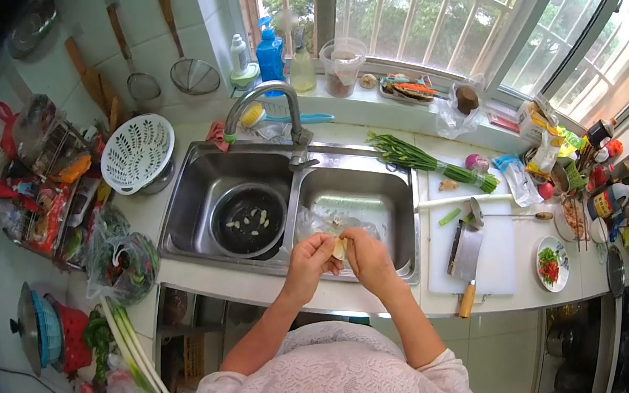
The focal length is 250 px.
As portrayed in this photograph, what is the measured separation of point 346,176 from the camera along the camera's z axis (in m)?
0.840

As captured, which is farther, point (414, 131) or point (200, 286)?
point (414, 131)

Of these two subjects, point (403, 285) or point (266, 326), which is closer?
point (266, 326)

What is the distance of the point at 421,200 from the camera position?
27.58 inches

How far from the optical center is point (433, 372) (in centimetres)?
28.5

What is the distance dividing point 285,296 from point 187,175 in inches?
26.06

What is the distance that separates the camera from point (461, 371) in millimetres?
282

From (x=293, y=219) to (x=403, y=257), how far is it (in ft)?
1.175

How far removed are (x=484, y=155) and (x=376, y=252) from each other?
0.727 m

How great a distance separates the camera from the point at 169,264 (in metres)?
0.627

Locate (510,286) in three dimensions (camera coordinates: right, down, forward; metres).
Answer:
(0.603, 0.264, 0.556)

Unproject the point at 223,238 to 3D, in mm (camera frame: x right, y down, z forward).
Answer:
(-333, 145, 855)

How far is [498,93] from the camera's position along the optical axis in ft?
2.207

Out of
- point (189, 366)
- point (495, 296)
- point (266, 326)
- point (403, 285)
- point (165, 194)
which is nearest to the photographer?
point (266, 326)

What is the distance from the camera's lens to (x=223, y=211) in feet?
2.857

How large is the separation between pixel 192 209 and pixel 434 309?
863 millimetres

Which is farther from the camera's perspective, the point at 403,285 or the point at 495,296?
the point at 495,296

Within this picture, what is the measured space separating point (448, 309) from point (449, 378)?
1.107 ft

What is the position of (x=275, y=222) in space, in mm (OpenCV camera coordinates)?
(-137, 90, 868)

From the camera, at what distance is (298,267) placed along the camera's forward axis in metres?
0.350

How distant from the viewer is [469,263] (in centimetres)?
57.3

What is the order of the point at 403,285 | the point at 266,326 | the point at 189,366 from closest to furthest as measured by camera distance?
the point at 266,326 → the point at 403,285 → the point at 189,366

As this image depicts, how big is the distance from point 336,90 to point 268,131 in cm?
25.4
